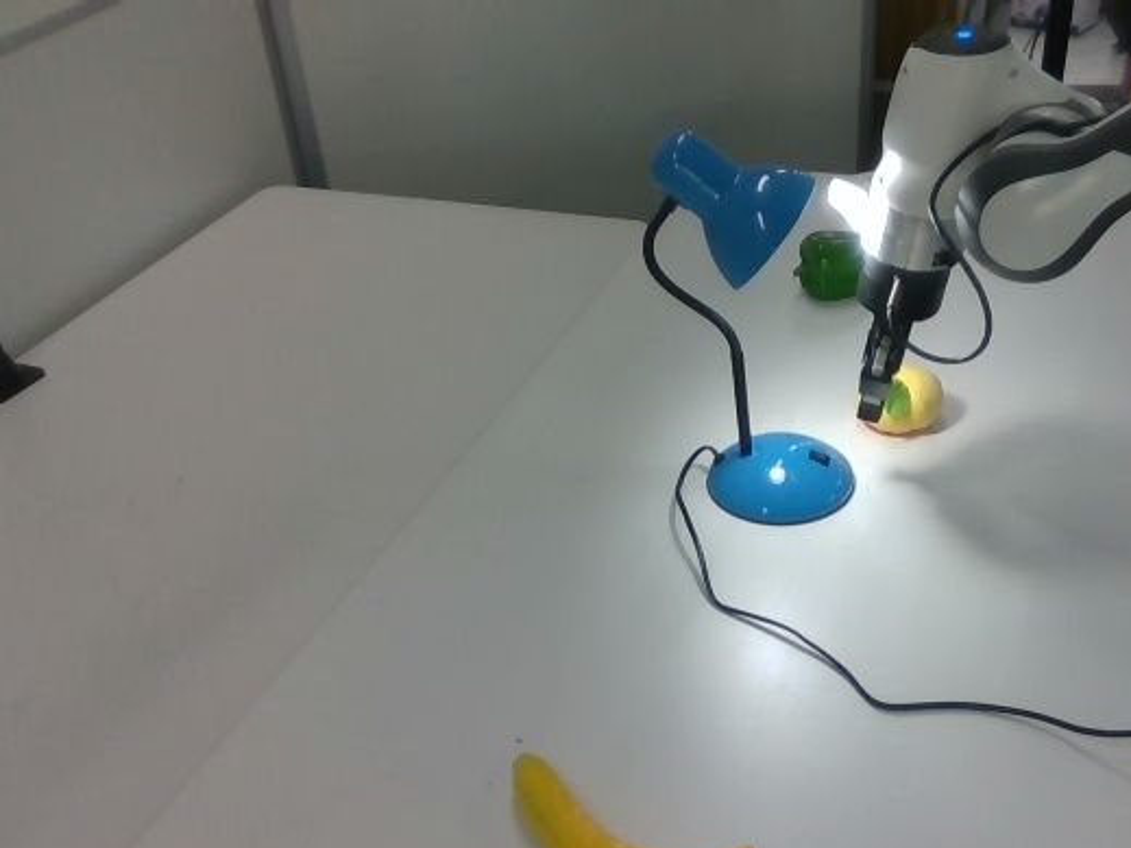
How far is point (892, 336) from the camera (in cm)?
112.9
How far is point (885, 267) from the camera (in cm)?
109.9
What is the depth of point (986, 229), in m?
0.944
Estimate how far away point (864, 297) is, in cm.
112.4
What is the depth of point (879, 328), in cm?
112.7
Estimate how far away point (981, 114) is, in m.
0.992
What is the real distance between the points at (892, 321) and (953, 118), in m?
0.186
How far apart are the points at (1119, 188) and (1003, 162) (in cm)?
8.1
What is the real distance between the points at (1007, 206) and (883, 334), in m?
0.219
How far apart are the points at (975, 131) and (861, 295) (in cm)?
17.6
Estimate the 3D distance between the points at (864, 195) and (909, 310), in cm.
10.2
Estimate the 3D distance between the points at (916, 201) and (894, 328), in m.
0.120
